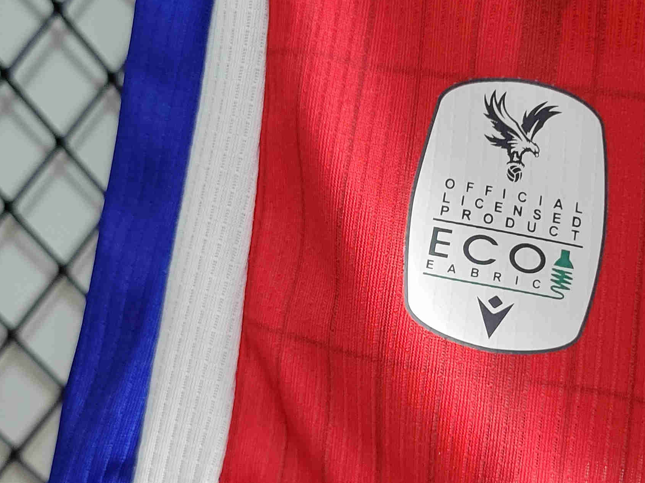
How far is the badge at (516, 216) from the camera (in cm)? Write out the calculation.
Endpoints: (504, 79), (504, 352)
Actual size ~ 5.9 cm
Size in pixels = 352 - 79 = 273 px
Focal length ~ 1160 px
Distance from the camera = focal length * actual size / size in pixels = 1160 * 5.9 / 273 = 25.1 cm
